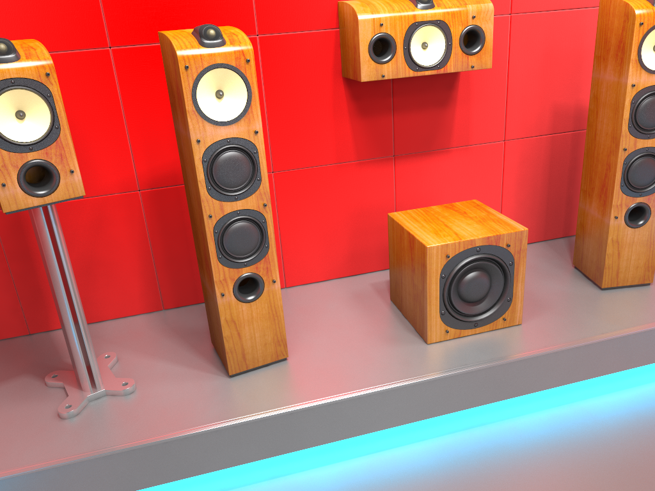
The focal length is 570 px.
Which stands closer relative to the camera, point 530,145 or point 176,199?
point 176,199

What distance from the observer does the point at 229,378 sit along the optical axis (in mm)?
1815

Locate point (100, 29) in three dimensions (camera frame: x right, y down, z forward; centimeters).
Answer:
(-75, -71, 187)

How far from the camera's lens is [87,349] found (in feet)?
5.63

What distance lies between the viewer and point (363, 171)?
229 cm

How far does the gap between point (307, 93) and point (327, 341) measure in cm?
92

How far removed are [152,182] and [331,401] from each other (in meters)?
1.04

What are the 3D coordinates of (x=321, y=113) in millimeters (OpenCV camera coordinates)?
(-23, -504, 2163)

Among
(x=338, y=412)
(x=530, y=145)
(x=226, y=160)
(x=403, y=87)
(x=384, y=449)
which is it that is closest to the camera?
(x=226, y=160)

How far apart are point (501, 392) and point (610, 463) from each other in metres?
0.36

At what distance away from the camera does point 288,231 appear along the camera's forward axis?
230cm

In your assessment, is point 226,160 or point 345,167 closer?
point 226,160

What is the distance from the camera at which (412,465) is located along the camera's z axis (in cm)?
175

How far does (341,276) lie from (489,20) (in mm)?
1141

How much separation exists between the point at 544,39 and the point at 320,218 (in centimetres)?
116

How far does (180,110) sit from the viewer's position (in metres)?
1.57

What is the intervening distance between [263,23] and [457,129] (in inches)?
34.8

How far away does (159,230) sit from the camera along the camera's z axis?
7.08ft

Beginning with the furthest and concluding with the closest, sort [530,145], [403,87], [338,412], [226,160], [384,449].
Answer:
1. [530,145]
2. [403,87]
3. [384,449]
4. [338,412]
5. [226,160]

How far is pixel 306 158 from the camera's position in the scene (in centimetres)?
221

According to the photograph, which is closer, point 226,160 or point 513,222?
point 226,160

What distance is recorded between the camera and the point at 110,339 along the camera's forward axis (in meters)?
2.09

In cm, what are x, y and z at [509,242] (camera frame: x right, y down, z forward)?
(59, -1, 185)
